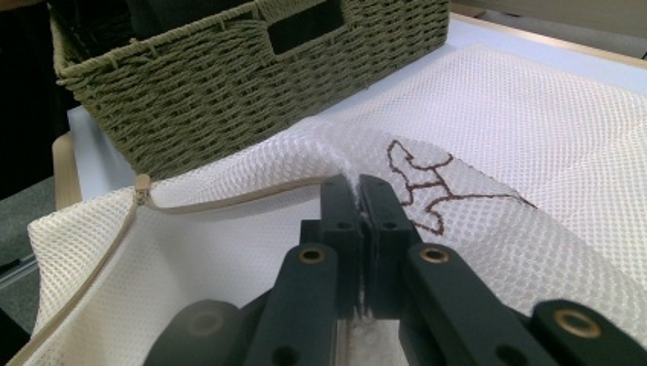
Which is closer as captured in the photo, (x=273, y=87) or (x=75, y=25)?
(x=273, y=87)

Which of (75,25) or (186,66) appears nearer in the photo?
(186,66)

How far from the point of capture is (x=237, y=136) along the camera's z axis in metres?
0.31

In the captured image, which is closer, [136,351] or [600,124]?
[136,351]

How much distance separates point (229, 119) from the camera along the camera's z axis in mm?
299

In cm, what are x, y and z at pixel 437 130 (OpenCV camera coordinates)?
(10.3, -4.7, 29.8)

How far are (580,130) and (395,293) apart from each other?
27.7 centimetres

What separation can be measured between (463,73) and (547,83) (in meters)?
0.08

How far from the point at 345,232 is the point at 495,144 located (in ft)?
0.80

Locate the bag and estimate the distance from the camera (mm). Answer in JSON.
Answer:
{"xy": [489, 138], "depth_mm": 279}

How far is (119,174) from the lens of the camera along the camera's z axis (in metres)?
0.33

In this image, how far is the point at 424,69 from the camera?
0.37m

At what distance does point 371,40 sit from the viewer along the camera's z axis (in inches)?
13.35

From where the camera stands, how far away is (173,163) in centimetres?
28.9

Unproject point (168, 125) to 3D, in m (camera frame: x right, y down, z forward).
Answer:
(-0.128, -0.047, 0.273)

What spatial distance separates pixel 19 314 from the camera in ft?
3.43

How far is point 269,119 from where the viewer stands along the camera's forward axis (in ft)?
1.05
